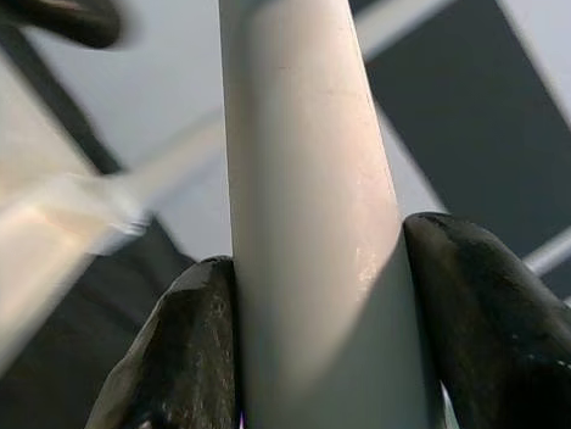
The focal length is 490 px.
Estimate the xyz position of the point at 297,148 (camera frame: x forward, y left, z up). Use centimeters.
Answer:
(9.2, -0.2, 1.2)

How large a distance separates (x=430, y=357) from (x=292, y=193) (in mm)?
35

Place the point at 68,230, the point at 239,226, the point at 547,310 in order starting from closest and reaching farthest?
the point at 547,310, the point at 239,226, the point at 68,230

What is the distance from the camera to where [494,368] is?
0.202 feet

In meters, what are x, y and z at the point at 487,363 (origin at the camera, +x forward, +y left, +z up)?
(0.063, -0.026, -0.019)

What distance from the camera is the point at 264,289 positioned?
0.08 meters

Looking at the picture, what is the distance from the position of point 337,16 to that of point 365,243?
0.05m

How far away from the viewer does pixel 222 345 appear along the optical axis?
7.6cm

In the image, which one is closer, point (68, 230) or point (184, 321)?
point (184, 321)

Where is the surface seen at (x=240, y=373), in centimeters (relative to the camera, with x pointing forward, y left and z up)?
(8.3, 0.8, -2.6)

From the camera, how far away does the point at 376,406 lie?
7.4 cm

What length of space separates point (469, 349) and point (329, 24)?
0.07m

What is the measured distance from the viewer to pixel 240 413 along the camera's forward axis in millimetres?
81

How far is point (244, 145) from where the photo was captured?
97 millimetres

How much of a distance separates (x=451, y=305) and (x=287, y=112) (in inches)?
1.82

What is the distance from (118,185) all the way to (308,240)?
36.3 centimetres

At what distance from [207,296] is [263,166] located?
0.03 meters

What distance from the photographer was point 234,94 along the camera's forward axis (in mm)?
103

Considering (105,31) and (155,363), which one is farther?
(105,31)

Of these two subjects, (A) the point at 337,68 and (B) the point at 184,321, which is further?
(A) the point at 337,68

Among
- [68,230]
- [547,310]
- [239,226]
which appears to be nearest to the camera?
[547,310]

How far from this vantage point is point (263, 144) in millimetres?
94

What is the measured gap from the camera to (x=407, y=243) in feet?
0.30
